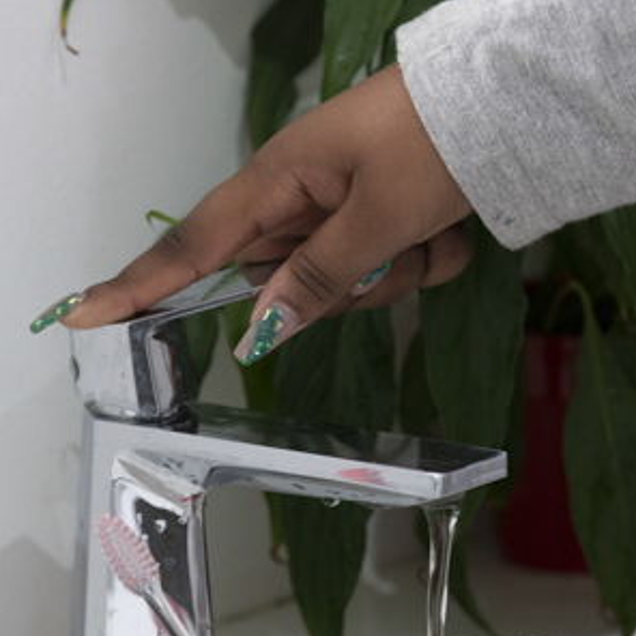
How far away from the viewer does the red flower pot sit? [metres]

0.973

